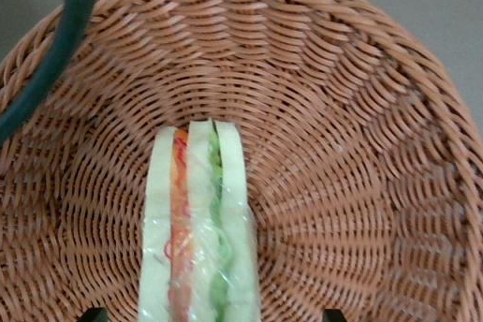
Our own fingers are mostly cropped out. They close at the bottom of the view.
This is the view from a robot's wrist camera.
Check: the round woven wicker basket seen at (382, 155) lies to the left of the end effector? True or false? False.
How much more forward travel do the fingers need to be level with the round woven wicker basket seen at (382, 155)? Approx. 0.068 m.
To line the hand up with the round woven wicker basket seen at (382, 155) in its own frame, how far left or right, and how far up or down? Right: 0.096 m, up: 0.067 m.
